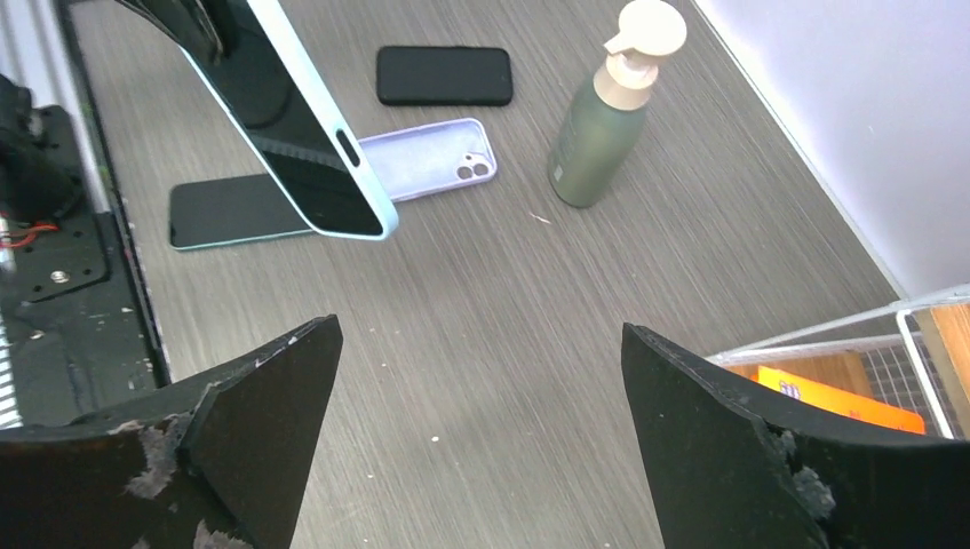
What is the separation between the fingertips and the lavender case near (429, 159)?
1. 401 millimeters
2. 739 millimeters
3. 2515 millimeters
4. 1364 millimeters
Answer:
1. 401 millimeters
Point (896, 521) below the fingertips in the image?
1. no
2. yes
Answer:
2. yes
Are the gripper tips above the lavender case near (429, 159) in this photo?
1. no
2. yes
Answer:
1. no
